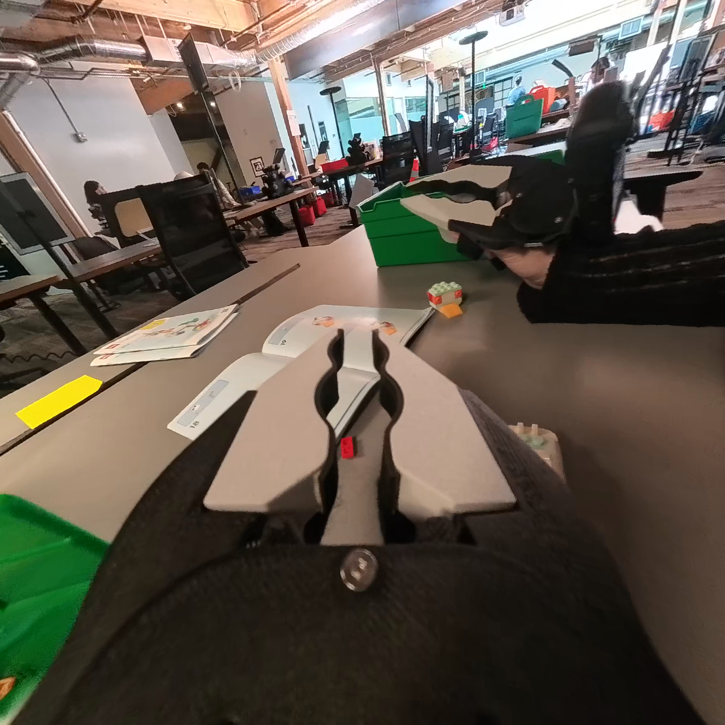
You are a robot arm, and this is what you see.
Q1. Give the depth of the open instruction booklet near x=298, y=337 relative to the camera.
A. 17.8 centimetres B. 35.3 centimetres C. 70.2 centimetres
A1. B

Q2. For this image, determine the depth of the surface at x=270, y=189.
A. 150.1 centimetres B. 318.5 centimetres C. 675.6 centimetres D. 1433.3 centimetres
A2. B

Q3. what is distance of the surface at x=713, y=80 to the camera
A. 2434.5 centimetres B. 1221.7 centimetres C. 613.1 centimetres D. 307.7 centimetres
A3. D

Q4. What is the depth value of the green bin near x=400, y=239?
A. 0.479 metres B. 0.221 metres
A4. A

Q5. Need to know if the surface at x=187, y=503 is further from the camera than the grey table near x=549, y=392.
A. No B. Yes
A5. A

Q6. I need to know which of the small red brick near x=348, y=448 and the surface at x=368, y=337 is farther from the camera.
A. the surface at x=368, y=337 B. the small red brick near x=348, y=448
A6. A

